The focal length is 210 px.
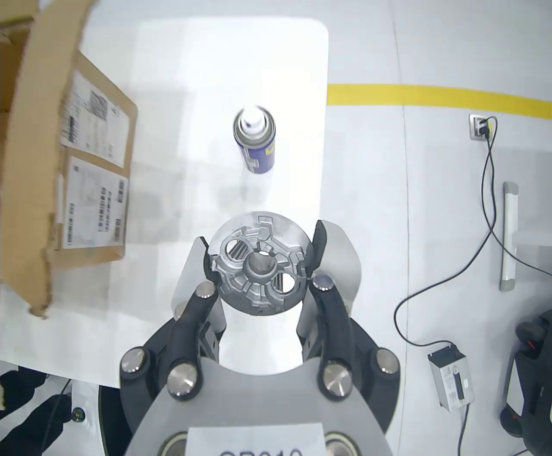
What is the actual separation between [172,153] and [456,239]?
110.6cm

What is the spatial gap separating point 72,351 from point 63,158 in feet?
1.02

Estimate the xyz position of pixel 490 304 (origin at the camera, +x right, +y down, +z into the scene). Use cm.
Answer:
(98.7, 31.9, 85.8)

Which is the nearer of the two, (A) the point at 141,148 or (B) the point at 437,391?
(A) the point at 141,148

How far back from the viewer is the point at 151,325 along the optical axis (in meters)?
0.32

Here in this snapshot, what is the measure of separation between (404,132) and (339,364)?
108.3 cm

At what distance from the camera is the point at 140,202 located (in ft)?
1.02

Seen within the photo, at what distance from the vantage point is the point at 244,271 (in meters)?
0.11

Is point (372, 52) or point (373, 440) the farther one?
point (372, 52)

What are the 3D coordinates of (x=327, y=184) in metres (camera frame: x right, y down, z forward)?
(0.239, -0.190, 0.858)

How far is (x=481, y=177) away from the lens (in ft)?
2.81

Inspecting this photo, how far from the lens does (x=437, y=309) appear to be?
857mm

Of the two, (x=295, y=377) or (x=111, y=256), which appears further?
(x=111, y=256)

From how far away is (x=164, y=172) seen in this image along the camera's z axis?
0.31 metres

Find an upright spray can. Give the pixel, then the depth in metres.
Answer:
[255, 140], 0.206 metres

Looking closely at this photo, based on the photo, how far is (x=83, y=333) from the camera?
31.6 cm

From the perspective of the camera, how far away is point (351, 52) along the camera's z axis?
0.88 m

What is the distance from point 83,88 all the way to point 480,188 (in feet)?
4.29
